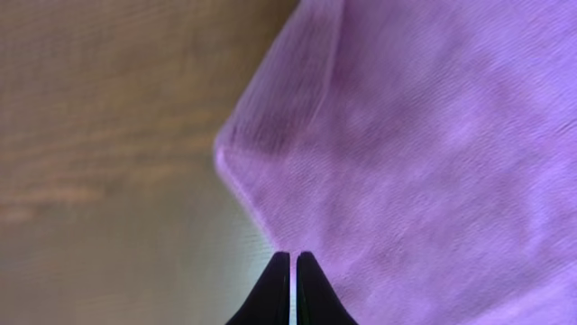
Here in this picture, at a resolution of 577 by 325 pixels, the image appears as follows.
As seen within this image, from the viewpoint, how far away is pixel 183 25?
18.1 cm

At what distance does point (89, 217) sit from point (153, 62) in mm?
119

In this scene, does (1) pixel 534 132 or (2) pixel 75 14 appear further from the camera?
(2) pixel 75 14

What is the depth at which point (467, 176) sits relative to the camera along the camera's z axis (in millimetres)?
165

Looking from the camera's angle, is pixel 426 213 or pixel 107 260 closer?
pixel 426 213

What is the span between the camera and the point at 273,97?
17.0cm

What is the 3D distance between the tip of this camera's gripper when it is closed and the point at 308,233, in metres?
0.09

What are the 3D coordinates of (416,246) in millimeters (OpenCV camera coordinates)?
(74, 50, 173)

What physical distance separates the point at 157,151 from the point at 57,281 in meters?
0.13

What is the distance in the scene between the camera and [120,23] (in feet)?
0.61

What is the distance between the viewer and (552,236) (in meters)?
0.16

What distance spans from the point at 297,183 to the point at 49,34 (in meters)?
0.20

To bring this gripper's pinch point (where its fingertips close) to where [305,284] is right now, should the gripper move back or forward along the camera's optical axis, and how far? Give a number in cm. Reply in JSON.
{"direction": "back", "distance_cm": 2.6}

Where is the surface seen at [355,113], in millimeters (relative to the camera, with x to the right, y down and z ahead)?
(37, -28, 167)

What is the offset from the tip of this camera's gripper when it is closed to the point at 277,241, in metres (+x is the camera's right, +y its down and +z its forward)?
(-0.007, 0.015, 0.088)

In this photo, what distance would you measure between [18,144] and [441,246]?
11.59 inches

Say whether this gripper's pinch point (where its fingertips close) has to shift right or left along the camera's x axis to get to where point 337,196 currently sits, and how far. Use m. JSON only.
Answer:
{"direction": "right", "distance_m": 0.029}

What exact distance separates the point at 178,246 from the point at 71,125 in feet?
0.37

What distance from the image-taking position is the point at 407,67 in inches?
6.33

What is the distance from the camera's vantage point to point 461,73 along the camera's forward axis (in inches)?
6.21

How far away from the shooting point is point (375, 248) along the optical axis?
0.18 meters

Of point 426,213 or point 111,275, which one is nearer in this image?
point 426,213

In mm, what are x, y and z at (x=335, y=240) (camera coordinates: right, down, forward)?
(27, 47, 179)

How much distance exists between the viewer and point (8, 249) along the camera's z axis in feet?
0.72

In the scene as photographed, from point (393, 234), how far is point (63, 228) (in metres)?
0.23
